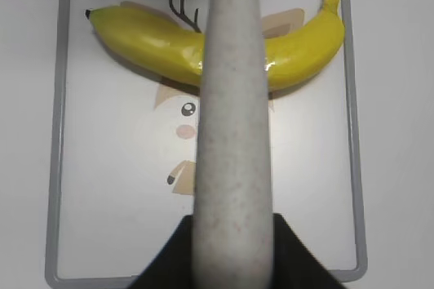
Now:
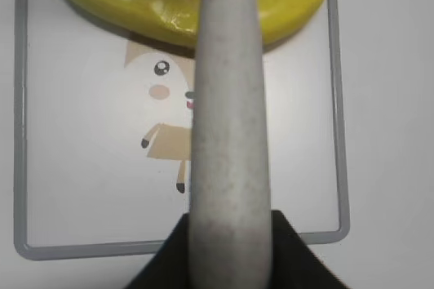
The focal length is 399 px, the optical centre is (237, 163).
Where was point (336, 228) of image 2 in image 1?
[353, 267]
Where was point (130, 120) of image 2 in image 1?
[157, 157]
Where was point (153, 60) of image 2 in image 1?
[181, 102]
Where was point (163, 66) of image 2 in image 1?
[189, 107]
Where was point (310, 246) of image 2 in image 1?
hidden
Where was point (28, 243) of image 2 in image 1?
[58, 275]
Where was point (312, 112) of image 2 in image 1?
[330, 151]
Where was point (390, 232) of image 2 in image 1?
[408, 270]
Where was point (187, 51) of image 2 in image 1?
hidden
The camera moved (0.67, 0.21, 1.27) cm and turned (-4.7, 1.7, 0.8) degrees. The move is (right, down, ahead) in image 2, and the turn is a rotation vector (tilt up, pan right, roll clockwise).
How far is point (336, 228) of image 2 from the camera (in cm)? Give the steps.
Match in image 1: (353, 267)
Lens distortion: small
Without the rotation = (353, 267) rotated by (4.7, -1.7, -0.8) degrees = (340, 231)
Shift in x = 340 - 336 = 4 px, too small to triangulate
Depth: about 28.2 cm
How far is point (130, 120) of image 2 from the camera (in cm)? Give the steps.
Match in image 1: (157, 157)
Lens distortion: small
Without the rotation = (157, 157) rotated by (4.7, -1.7, -0.8) degrees = (144, 125)
Shift in x = 144 - 130 = 14 px
Pixels from centre = 144 - 237 = -93 px
Depth = (focal length * move right - pixels from centre * move ahead) / shift = (399 * 0.67 - (-93) * 1.27) / 14 = (267.33 - (-118.11)) / 14 = 385.44 / 14 = 27.5 cm
